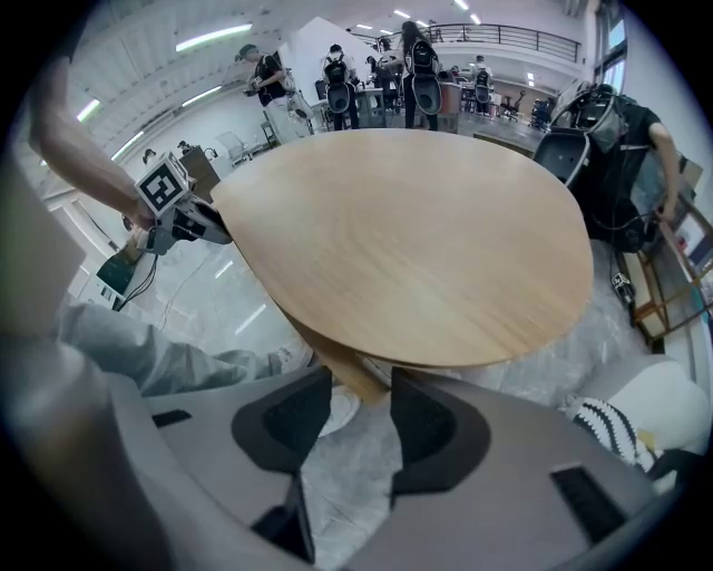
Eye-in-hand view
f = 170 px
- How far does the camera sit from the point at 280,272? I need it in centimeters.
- 11.4 cm
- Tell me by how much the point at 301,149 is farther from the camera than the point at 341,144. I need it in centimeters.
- 6.6 cm
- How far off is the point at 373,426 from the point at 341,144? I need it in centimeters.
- 71.6 cm
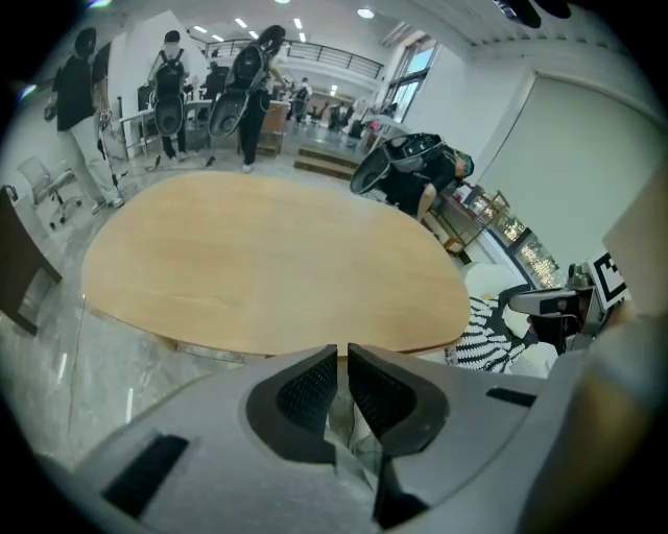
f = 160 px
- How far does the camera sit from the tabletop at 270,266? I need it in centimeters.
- 23.8 cm
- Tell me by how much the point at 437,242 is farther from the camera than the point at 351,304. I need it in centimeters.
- 25.3 cm
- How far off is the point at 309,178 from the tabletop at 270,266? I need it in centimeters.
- 170.0 cm
